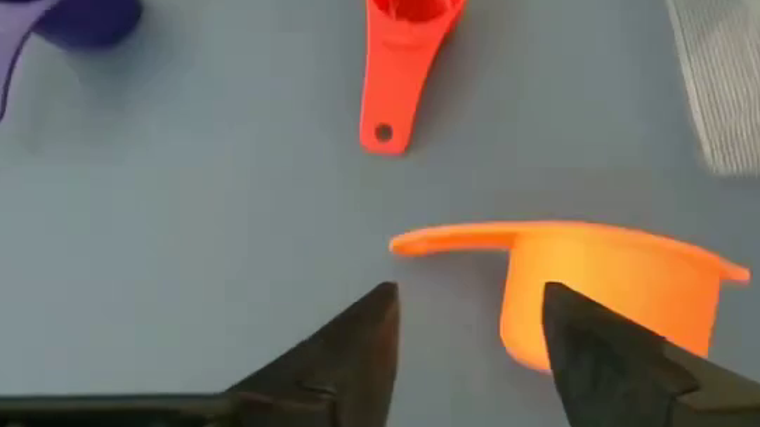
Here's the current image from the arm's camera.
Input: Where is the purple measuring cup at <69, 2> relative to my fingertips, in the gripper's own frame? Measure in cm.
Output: 20.6 centimetres left, then 8.4 centimetres up, then 17.2 centimetres forward
